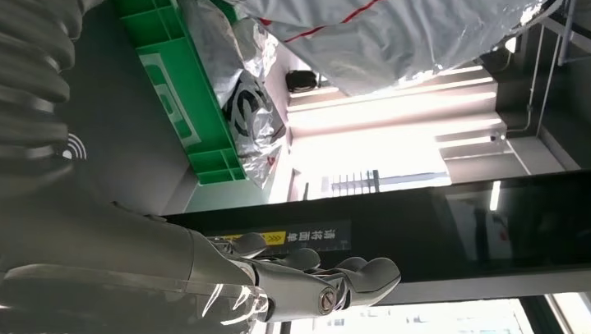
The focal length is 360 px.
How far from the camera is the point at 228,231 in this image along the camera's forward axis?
49.6cm

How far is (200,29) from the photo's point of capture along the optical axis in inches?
23.10

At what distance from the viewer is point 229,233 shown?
1.617 feet

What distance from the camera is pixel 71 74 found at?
1.478ft
